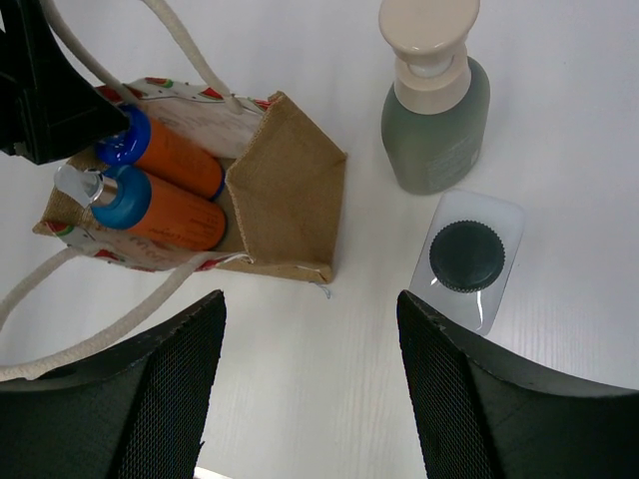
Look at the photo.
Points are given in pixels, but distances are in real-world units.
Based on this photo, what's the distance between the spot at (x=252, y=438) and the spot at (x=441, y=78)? Between the spot at (x=252, y=438) and the spot at (x=441, y=78), the distance is 36.3 centimetres.
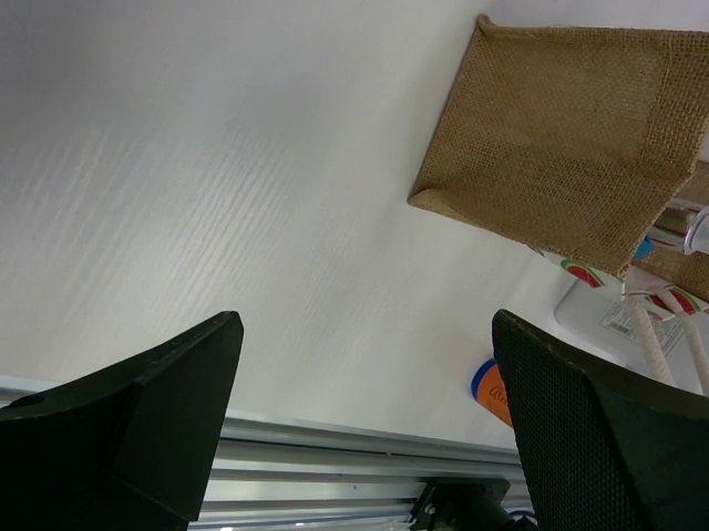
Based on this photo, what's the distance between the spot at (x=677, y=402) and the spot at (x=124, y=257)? Between the spot at (x=677, y=402) and the spot at (x=124, y=257), the distance is 24.2 centimetres.
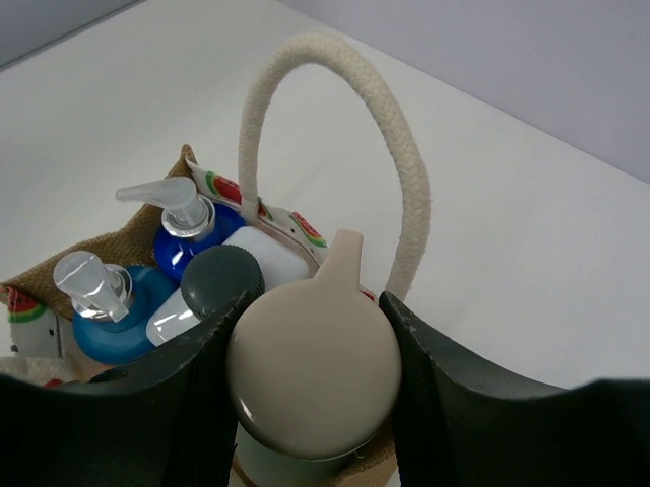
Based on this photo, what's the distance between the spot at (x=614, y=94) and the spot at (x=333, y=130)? Between the spot at (x=614, y=94) and the spot at (x=333, y=130), the distance is 28.9 centimetres.
